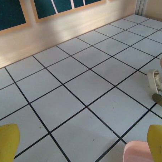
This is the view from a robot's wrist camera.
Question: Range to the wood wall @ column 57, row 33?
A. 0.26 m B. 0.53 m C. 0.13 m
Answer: B

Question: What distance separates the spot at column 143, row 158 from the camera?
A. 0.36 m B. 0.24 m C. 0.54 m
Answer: B

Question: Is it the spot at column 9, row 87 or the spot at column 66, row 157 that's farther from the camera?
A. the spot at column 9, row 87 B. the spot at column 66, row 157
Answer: A

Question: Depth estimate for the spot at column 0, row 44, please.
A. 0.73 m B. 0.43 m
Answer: B

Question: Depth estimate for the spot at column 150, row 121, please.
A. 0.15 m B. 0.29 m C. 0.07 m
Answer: B

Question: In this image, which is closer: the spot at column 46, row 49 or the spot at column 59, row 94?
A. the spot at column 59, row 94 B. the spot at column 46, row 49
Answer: A

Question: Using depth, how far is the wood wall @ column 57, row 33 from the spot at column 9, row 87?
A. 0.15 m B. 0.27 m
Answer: B

